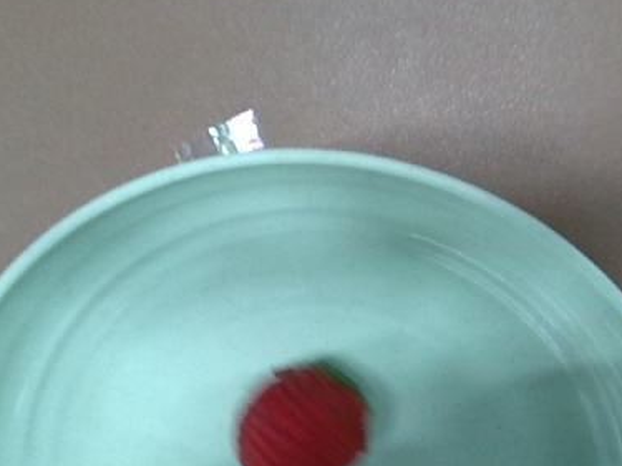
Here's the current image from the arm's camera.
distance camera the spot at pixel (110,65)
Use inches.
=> The camera is 7.0 in from the spot at pixel (110,65).
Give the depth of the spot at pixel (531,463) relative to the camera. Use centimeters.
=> Roughly 16.1 cm from the viewpoint.
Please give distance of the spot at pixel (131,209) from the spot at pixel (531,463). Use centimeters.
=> That's roughly 12.0 cm.
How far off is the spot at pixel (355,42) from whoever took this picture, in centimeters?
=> 16.6 cm or so.
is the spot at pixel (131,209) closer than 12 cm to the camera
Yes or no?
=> No
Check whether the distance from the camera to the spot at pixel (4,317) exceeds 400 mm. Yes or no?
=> No
